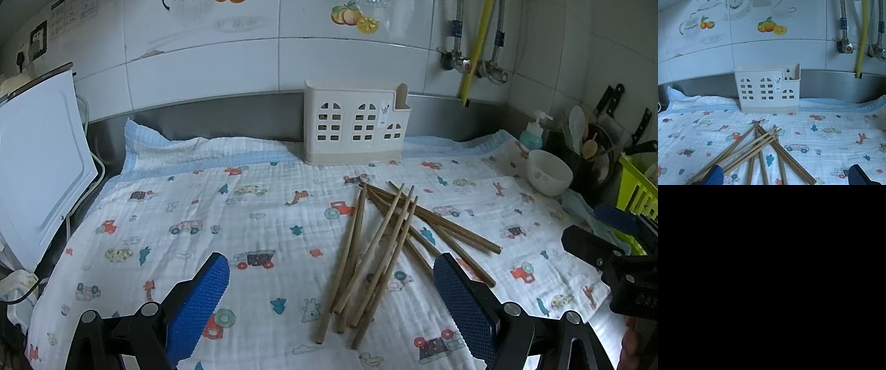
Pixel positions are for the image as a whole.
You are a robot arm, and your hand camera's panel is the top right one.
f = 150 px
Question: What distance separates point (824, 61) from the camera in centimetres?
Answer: 51.6

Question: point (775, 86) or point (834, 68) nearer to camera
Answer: point (775, 86)

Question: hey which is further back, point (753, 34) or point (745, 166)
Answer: point (753, 34)

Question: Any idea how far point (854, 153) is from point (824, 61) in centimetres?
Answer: 33.6

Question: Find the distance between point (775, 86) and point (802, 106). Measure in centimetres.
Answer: 12.8

